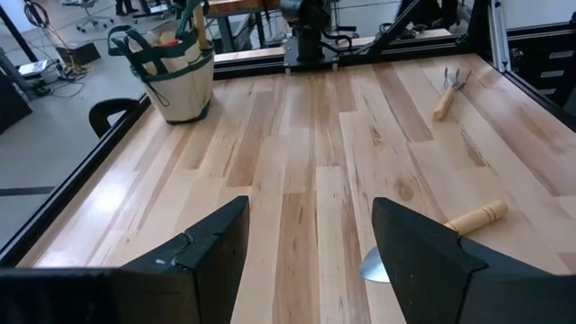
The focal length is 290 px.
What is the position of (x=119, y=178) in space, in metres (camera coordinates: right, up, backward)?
(-0.268, -0.022, -0.456)

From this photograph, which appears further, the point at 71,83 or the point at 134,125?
the point at 71,83

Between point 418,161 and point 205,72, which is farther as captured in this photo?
point 205,72

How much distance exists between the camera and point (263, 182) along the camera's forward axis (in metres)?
0.408

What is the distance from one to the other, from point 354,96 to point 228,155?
0.883 ft

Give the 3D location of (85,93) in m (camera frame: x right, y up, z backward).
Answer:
(-2.285, 0.800, -3.233)

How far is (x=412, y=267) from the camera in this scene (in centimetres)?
7.9

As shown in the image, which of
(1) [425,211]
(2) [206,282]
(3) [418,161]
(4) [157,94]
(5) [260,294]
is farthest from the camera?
(4) [157,94]

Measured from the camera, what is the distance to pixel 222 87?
677mm

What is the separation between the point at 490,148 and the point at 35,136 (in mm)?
3360

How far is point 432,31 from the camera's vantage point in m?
0.736

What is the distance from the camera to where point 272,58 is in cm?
72.4

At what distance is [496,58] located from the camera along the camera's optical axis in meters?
0.580

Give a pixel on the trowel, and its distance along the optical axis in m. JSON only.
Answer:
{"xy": [480, 218], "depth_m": 0.305}

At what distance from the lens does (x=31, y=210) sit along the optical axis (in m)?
1.768

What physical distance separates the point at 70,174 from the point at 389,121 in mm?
517

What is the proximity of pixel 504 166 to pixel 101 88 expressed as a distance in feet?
12.820

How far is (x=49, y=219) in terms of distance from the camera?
0.395 m
